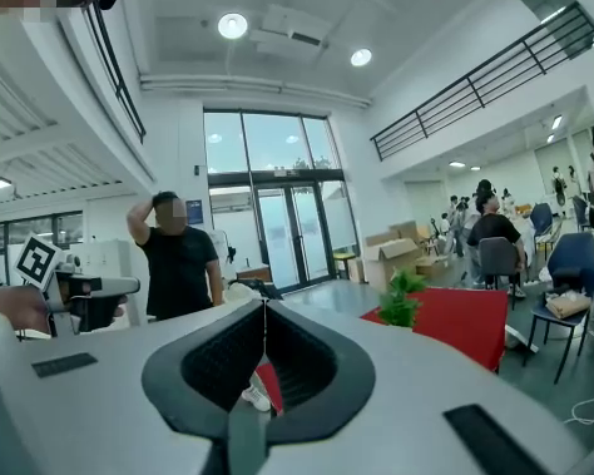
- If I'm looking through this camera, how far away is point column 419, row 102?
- 3645 millimeters from the camera.
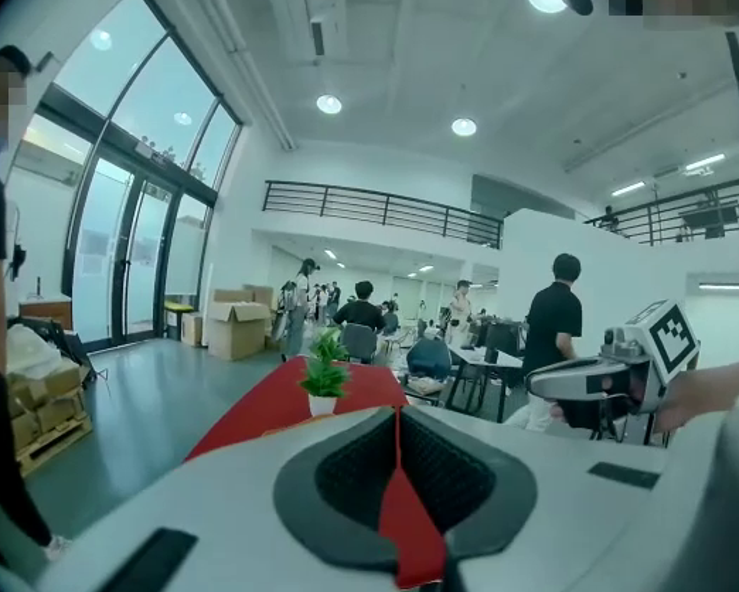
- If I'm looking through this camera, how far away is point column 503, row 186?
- 5259 millimeters from the camera.
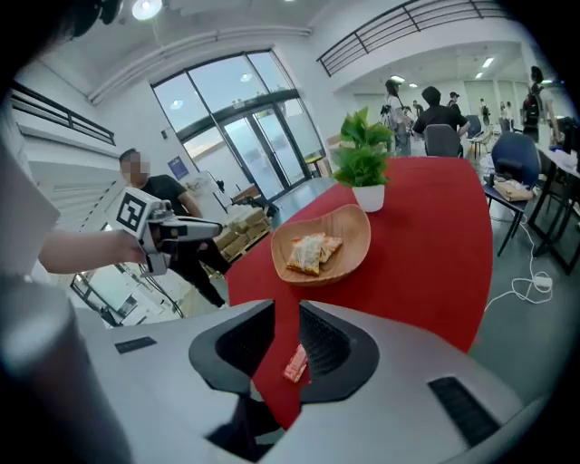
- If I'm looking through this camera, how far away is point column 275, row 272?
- 398 millimeters from the camera.
